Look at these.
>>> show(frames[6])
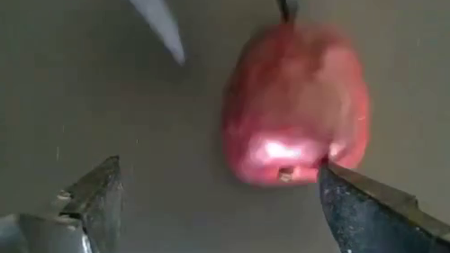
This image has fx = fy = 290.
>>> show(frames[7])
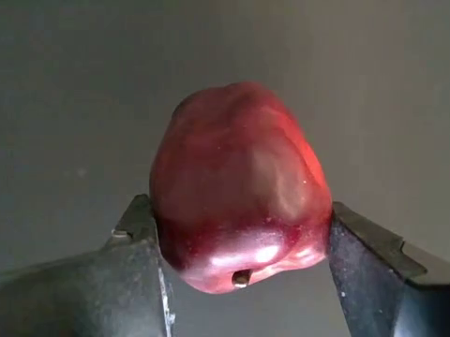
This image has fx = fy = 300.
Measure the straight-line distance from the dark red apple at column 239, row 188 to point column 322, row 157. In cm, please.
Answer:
11.6 cm
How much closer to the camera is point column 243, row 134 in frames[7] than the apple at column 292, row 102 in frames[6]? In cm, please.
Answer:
2.2 cm
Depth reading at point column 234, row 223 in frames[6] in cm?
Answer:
16.2 cm
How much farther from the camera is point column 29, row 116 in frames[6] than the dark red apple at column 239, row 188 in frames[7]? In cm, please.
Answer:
9.5 cm
